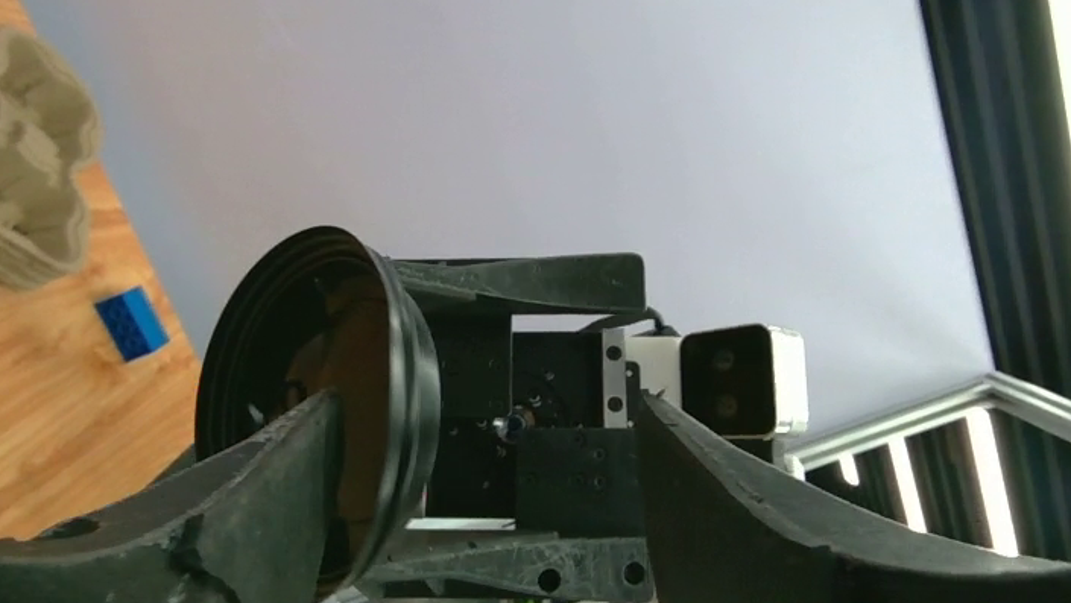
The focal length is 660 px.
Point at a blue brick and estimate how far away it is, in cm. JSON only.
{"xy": [126, 313], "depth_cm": 62.5}
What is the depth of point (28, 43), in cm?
52.5
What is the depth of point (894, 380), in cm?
85.2
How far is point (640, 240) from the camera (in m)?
0.803
